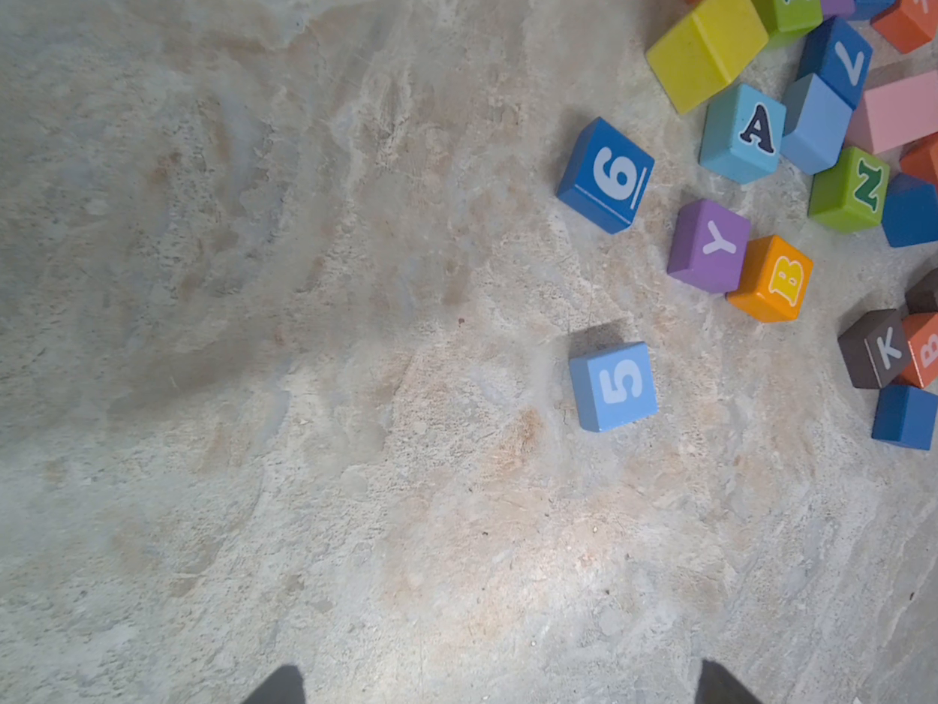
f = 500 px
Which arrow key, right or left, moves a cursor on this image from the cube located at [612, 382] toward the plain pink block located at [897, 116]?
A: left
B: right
B
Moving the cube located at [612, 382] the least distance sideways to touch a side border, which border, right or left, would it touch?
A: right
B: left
A
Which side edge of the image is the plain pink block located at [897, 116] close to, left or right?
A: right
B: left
A
